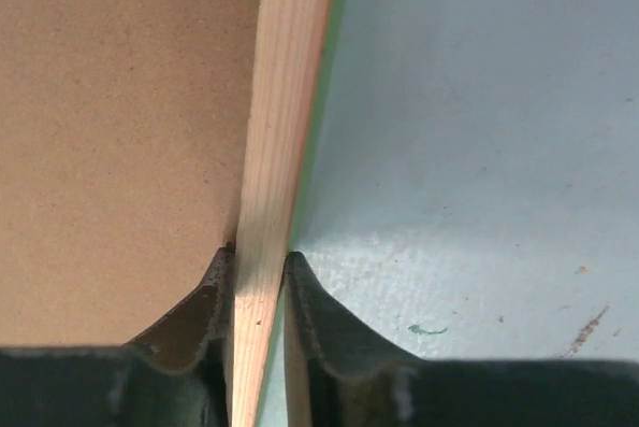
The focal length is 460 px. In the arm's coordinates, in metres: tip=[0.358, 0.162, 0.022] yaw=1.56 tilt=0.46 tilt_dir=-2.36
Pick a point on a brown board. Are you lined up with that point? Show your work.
Brown board: at (30, 73)
Going straight down, the gripper lands at: (259, 257)
Error right in the image ~ -0.073 m
Error up in the image ~ 0.053 m
Image right, in the arm's axes = (cos(yaw), sin(yaw)) = (cos(1.56), sin(1.56)) = (0.011, 1.000)
Image up, in the arm's axes = (-sin(yaw), cos(yaw)) = (-1.000, 0.011)
Move = error right * image right + error up * image up = -0.073 * (0.011, 1.000) + 0.053 * (-1.000, 0.011) = (-0.054, -0.072) m
New position = tip + move = (0.358, 0.162) + (-0.054, -0.072) = (0.304, 0.090) m
Distance to move = sqrt((-0.054)**2 + (-0.072)**2) = 0.090 m
Lined up (within 0.02 m)? 0.090 >= 0.02, so no
